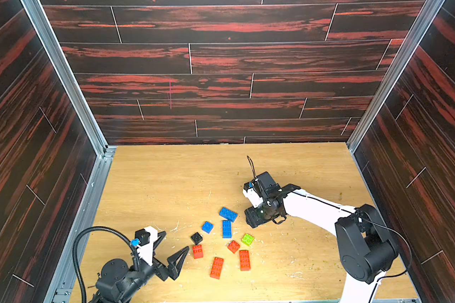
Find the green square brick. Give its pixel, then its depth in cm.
(247, 239), 92.4 cm
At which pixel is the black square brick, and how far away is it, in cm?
(196, 237), 92.4 cm
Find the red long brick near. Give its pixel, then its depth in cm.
(215, 272), 85.0 cm
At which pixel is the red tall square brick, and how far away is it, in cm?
(198, 250), 87.9 cm
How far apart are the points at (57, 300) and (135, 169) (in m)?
0.557
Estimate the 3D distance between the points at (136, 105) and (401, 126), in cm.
100.1
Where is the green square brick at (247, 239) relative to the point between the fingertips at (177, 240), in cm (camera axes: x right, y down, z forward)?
22.1, 4.2, 18.3
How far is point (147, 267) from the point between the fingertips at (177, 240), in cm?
11.5
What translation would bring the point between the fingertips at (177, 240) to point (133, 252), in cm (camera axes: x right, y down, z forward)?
-9.1, 0.1, -10.9
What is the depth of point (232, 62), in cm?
92.2
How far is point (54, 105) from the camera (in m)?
0.901
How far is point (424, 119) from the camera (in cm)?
82.2
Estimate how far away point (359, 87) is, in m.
1.006
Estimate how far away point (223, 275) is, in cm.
86.1
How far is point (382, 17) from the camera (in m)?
0.815
